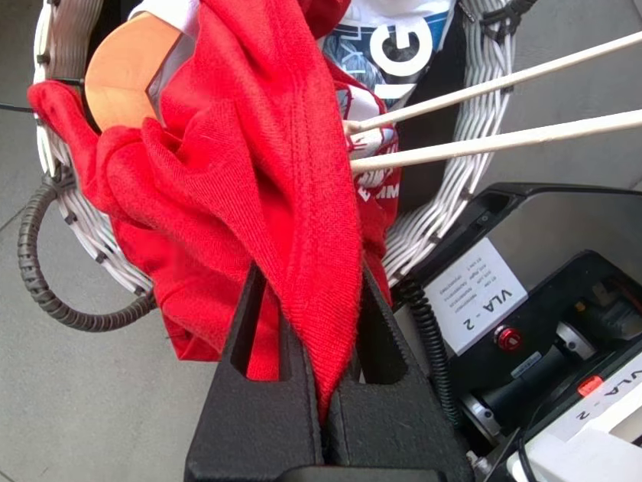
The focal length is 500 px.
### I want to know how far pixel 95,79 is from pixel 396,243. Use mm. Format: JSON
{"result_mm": 283}

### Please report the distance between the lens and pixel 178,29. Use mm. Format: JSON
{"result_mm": 345}

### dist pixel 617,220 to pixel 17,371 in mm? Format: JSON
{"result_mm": 825}

